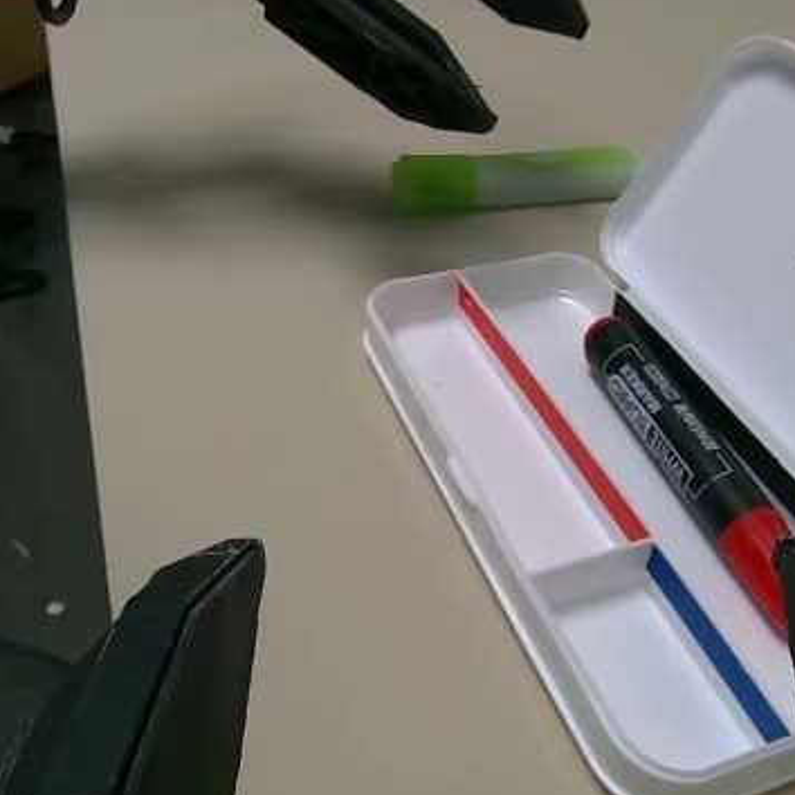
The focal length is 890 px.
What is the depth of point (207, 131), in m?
0.412
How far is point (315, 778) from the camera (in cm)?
18.7
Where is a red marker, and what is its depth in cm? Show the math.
Location: (692, 465)
Edge pixels: (676, 492), (731, 453)
Apparent size = √((731 − 676)² + (492 − 453)²) = 67 px
Actual size ≈ 1.8 cm
Depth = focal length × actual size / apparent size = 890 × 1.8 / 67 = 23.9 cm
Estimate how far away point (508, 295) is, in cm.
31.3
